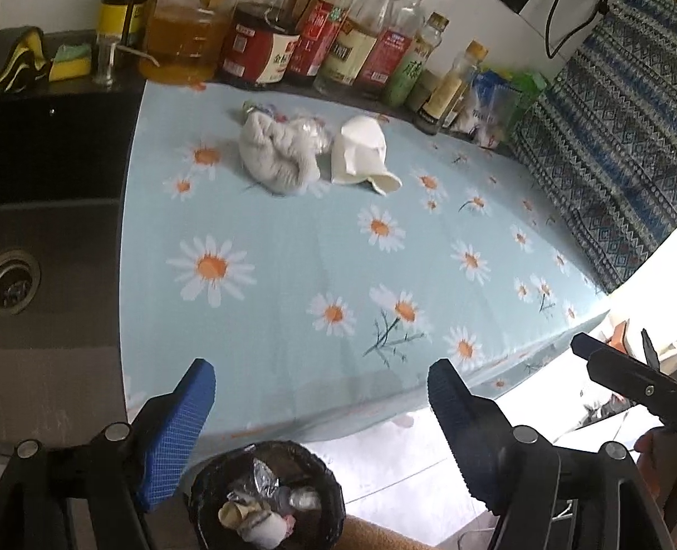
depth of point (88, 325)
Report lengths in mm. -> around 184 millimeters
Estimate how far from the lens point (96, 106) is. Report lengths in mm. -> around 316 millimeters
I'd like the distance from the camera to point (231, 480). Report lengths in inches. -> around 19.6 inches
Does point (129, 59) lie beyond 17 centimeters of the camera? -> yes
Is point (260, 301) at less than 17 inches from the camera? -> yes
